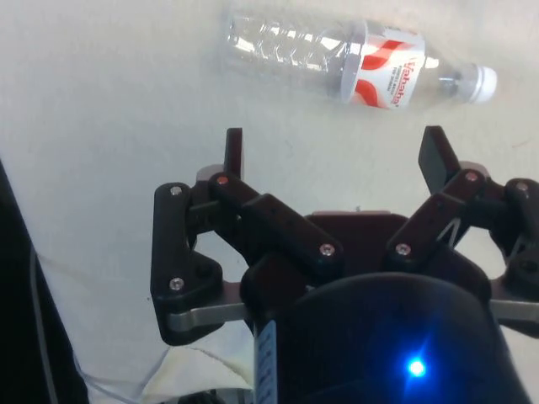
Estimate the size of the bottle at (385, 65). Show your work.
Actual size ≈ 22.3 cm
Endpoints: (227, 41), (496, 82)
Apparent size = √((496 - 227)² + (82 - 41)²) = 272 px
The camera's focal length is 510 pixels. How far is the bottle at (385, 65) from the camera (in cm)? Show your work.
Depth = focal length · actual size / apparent size = 510 · 22.3 / 272 = 41.8 cm
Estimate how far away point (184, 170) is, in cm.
53.3
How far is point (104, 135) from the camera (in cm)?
51.2
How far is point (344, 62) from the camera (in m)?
0.420
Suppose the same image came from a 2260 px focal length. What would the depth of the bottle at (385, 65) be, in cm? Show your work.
Depth = focal length · actual size / apparent size = 2260 · 22.3 / 272 = 185.3 cm
